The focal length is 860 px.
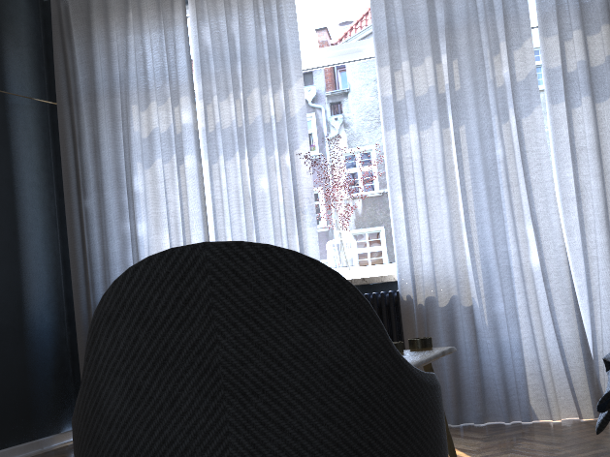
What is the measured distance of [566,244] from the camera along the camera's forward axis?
436 cm

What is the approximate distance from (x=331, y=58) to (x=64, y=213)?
1.97 meters

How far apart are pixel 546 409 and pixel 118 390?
3.45m

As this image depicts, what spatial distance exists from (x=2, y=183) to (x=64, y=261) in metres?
0.68

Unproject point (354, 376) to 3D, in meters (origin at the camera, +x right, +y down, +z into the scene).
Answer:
(0.07, 0.22, 1.25)

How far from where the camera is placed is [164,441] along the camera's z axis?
1233 millimetres

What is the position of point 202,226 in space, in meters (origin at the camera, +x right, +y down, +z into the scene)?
(-0.60, -0.01, 5.09)

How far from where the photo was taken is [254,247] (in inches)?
47.0

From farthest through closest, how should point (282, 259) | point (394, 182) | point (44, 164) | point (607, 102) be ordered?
point (44, 164) > point (394, 182) > point (607, 102) > point (282, 259)

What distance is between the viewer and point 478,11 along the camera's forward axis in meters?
4.58

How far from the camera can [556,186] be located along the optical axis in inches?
174

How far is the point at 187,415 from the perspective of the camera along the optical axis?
122 centimetres

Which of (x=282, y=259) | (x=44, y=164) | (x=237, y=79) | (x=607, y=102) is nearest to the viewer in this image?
(x=282, y=259)

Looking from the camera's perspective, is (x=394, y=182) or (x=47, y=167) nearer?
(x=394, y=182)

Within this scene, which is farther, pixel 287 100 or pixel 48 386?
pixel 48 386

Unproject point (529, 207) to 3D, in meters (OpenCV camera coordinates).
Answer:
(1.16, -0.11, 4.38)

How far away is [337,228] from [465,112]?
1103mm

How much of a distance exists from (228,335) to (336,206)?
3.78 metres

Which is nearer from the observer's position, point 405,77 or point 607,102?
point 607,102

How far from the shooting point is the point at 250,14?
5043 millimetres

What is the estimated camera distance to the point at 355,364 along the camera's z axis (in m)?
1.26

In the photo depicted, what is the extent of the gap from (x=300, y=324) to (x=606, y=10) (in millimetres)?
3725

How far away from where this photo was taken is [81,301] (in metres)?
5.33
